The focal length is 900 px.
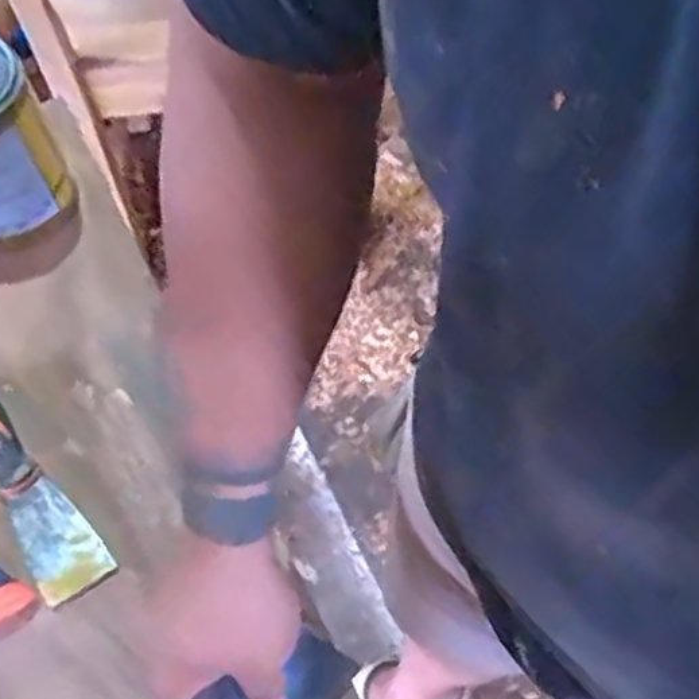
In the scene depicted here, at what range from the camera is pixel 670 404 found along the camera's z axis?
24.1 centimetres

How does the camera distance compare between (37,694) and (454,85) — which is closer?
(454,85)

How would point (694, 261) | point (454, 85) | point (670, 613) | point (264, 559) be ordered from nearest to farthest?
point (694, 261)
point (454, 85)
point (670, 613)
point (264, 559)

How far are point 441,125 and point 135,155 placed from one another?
1.725 meters

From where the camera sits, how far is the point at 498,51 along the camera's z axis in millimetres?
213

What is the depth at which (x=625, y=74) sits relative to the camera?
194mm

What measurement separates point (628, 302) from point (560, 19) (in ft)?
0.235

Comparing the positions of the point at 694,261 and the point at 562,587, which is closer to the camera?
the point at 694,261

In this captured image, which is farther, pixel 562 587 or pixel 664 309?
pixel 562 587

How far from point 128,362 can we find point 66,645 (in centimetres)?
21.5

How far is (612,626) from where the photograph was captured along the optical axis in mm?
343

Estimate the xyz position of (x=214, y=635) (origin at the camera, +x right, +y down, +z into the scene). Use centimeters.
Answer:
(-7.2, 15.3, 47.7)

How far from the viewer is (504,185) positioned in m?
0.239

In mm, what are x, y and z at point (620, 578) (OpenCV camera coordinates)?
(99, 84, 317)

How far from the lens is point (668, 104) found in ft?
0.626

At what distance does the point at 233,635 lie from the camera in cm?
47.6

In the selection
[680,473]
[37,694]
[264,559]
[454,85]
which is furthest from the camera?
[37,694]

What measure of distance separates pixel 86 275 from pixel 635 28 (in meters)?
0.629

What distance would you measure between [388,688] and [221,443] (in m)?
0.820

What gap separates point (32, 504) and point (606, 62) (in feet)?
1.809

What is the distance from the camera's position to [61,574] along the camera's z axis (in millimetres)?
613

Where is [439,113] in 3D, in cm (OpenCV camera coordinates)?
(2.4, -6.2, 24.4)

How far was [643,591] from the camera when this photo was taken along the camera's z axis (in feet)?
1.009
